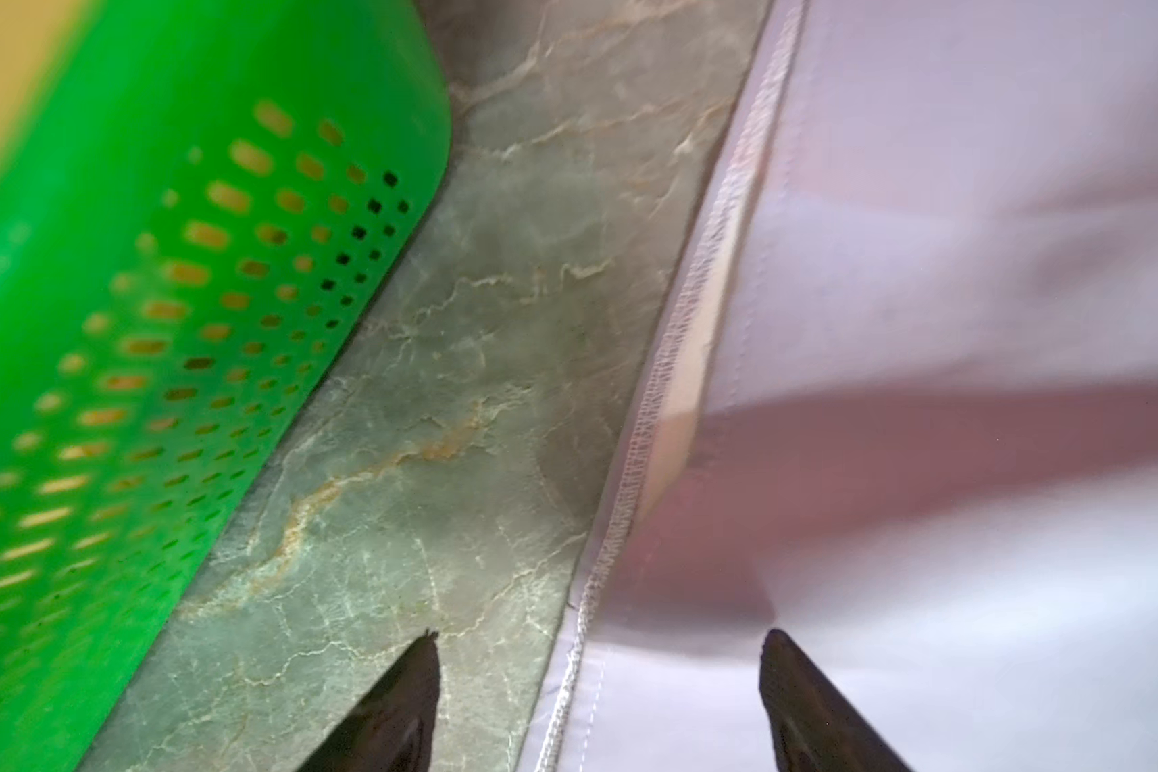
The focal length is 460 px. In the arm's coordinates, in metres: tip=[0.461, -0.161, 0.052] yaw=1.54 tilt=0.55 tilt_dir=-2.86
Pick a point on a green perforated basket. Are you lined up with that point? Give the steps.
Green perforated basket: pixel (197, 213)
Going straight down, the gripper lands at: (625, 589)
Offset right in the picture ≈ -0.059 m
Offset up in the picture ≈ 0.077 m
Picture right, in the arm's axes = (cos(yaw), sin(yaw)) = (cos(1.54), sin(1.54)) = (0.031, 1.000)
Picture up, in the arm's axes = (-sin(yaw), cos(yaw)) = (-1.000, 0.031)
Move = offset right × picture right + offset up × picture up = -0.059 × (0.031, 1.000) + 0.077 × (-1.000, 0.031) = (-0.079, -0.057) m
New position = tip + move = (0.461, -0.161) + (-0.079, -0.057) = (0.382, -0.218) m
Distance to move = √((-0.079)² + (-0.057)²) = 0.097 m
Lined up (within 0.02 m)? 0.097 ≥ 0.02, so no
